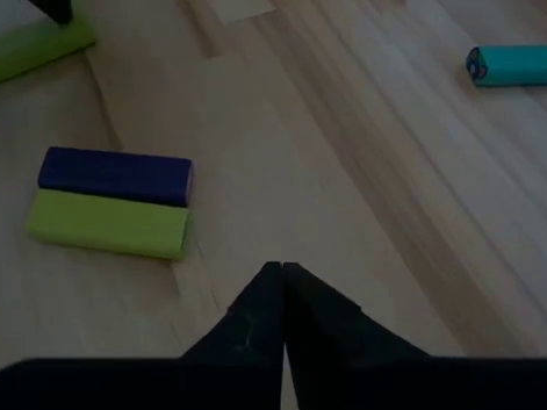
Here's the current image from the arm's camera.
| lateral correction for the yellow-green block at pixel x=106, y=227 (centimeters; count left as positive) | 7.8 |
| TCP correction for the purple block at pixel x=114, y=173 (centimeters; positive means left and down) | [7.8, -0.7] |
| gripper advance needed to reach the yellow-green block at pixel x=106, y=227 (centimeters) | 6.9 |
